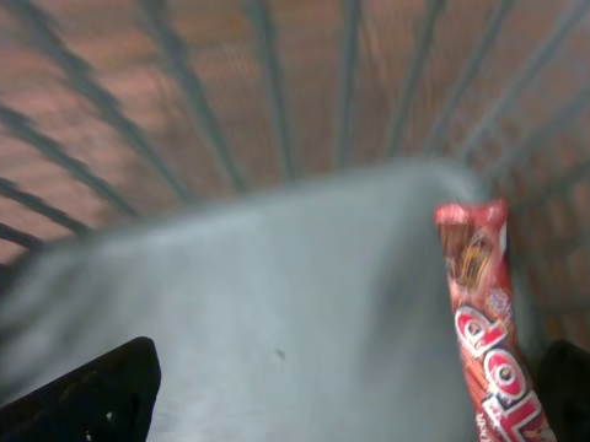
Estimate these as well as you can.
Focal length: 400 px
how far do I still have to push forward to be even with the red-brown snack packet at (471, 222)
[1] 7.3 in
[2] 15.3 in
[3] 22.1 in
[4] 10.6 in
[1]
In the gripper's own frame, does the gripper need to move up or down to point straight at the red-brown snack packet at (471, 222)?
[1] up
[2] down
[2]
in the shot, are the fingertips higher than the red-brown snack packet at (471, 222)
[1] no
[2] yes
[1]
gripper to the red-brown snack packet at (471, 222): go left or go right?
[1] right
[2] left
[1]
